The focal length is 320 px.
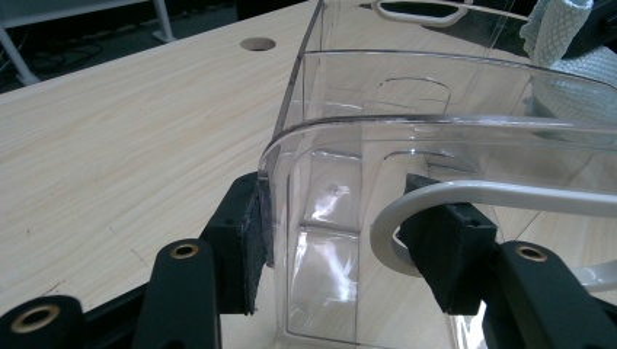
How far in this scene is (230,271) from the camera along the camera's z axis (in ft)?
0.24

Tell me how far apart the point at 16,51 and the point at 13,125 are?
1.70 meters

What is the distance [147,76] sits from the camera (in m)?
0.36

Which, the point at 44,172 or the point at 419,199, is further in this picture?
the point at 44,172

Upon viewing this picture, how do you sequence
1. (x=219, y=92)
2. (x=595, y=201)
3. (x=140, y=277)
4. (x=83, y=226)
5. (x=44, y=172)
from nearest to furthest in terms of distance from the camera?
(x=595, y=201)
(x=140, y=277)
(x=83, y=226)
(x=44, y=172)
(x=219, y=92)

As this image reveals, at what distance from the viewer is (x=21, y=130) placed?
0.29 m

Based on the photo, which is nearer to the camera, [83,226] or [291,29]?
[83,226]

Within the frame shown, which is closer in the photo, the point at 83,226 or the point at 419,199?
the point at 419,199

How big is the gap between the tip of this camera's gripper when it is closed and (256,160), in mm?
168

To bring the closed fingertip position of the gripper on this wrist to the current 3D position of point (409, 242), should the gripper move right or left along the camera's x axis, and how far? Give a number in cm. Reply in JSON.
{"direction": "right", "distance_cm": 1.9}

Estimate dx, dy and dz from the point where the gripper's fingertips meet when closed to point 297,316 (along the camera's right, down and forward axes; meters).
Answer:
(-0.016, 0.069, 0.056)

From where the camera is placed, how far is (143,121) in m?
0.30

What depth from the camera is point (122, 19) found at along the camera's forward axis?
208.2cm

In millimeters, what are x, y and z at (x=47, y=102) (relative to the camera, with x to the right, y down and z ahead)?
(-265, -73, 318)

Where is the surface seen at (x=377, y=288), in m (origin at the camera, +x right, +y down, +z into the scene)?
(0.042, 0.070, 0.193)

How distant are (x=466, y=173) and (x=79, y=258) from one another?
227mm

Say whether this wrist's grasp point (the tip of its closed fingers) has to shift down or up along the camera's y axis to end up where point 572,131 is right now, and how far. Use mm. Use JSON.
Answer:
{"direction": "up", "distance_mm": 17}

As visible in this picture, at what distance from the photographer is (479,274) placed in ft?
0.23

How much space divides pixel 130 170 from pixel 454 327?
0.26m

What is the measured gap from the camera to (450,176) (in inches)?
3.16

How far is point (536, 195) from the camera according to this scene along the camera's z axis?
7.5 cm

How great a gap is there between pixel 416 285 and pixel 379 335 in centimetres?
4.1

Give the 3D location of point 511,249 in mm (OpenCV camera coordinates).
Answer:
(43, 16, 67)

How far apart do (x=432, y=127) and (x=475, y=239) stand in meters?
0.03

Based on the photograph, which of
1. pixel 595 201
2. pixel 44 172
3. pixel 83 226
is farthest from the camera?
pixel 44 172

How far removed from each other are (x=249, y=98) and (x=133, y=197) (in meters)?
0.16

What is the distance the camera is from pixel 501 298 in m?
0.07
